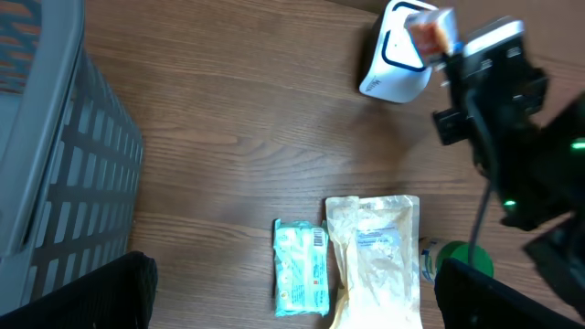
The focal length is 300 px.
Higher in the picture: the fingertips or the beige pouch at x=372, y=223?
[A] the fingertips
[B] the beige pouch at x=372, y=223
B
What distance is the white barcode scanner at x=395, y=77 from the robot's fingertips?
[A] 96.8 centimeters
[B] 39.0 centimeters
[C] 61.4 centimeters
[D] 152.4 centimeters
B
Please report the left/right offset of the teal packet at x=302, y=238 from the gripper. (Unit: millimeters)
11 millimeters to the right
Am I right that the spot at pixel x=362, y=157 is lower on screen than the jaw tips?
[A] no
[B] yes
A
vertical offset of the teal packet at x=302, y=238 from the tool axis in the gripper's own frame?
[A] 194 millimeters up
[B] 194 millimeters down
B
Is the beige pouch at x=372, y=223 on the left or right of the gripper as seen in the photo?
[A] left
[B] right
B
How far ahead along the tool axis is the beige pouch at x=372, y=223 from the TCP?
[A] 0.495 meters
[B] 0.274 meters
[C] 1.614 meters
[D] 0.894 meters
B
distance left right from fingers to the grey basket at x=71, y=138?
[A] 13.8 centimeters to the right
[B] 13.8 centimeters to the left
B
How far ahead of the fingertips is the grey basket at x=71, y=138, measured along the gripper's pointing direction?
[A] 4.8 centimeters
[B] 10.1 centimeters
B
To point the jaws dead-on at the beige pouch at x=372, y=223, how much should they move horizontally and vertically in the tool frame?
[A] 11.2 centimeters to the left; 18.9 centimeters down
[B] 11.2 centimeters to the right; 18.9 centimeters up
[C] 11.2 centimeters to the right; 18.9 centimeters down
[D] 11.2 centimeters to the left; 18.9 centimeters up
C
